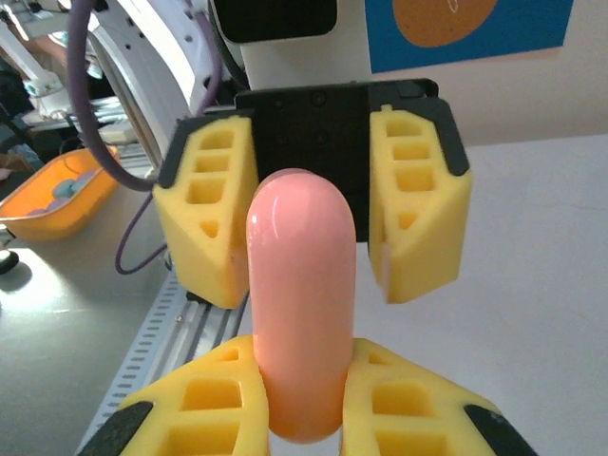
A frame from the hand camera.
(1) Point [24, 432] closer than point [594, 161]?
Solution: yes
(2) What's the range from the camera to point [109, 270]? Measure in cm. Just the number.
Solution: 58.4
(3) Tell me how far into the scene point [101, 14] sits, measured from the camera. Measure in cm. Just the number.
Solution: 34.5
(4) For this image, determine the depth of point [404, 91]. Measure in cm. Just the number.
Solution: 14.4
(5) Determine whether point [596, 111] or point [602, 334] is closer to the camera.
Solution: point [602, 334]
